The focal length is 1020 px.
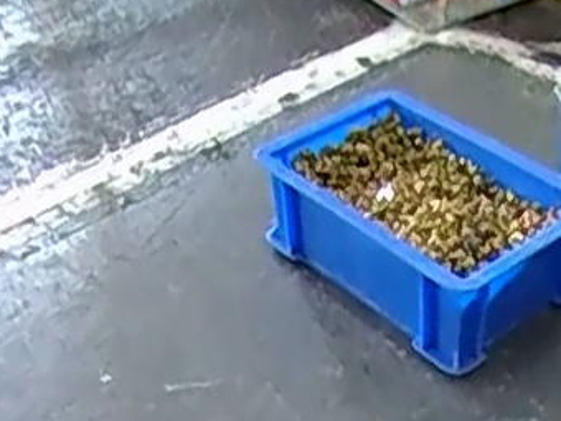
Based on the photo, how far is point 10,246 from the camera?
0.538 m

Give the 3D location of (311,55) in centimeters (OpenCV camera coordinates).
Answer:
(2.2, -11.2, 74.6)

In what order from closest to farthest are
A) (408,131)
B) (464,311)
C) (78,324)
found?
(464,311) < (78,324) < (408,131)

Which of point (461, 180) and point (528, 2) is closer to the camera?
point (461, 180)

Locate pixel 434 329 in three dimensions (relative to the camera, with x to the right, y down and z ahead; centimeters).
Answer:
(6.9, 5.3, 45.1)

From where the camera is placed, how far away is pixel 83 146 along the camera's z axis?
2.071ft

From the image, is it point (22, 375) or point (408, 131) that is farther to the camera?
point (408, 131)

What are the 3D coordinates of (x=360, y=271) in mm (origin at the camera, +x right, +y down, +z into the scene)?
(39, 30, 499)

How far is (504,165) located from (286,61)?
267 millimetres

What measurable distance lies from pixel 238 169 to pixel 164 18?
23.2 centimetres

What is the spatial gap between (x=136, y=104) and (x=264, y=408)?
1.004 feet

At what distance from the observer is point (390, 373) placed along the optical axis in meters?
0.459

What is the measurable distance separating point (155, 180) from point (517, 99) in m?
0.244

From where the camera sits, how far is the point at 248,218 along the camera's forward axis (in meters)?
0.559

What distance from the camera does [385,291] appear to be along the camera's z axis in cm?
48.0

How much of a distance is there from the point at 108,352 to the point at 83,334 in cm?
1.8

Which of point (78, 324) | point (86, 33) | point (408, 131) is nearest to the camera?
point (78, 324)

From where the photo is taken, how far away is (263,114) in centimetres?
66.7

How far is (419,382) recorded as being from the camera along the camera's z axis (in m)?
0.451

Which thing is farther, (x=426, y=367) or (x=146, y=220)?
(x=146, y=220)

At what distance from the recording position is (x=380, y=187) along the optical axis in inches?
20.28

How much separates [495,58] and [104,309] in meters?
0.354

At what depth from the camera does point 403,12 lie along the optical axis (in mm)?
797
